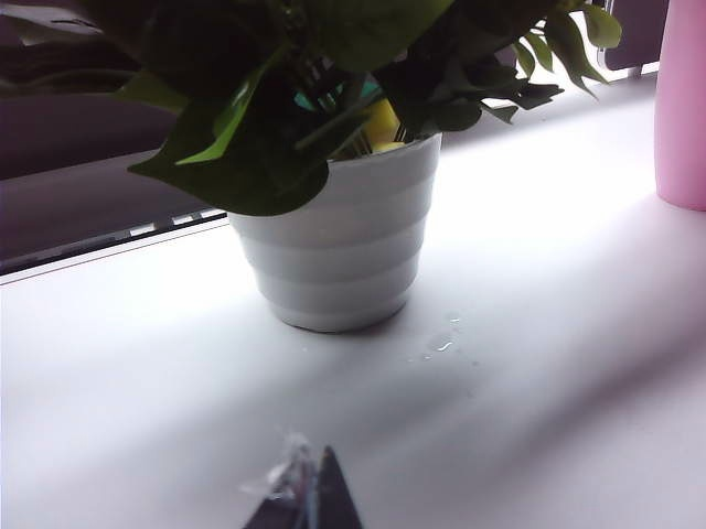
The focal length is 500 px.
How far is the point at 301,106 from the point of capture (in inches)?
8.71

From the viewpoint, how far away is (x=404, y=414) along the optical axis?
0.278 metres

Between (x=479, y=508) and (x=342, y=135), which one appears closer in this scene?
(x=342, y=135)

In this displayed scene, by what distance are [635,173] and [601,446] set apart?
0.396 m

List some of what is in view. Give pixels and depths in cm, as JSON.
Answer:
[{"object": "pot", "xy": [343, 254], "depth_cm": 30.1}]

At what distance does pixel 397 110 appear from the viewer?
0.661 feet

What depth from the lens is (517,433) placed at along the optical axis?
0.860 feet

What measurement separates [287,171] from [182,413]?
177 millimetres

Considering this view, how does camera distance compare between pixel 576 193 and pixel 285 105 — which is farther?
pixel 576 193

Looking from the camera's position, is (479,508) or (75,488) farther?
(75,488)

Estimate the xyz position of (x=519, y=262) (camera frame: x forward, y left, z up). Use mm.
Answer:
(408, -128, 2)

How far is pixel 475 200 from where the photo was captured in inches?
20.38

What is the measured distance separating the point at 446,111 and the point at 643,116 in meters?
0.661

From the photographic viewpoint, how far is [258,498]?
0.239m

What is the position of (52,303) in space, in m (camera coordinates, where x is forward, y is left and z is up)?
(0.399, 0.246, -0.030)

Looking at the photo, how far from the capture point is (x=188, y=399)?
29.9 centimetres

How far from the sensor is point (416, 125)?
198mm

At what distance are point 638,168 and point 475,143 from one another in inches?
7.68
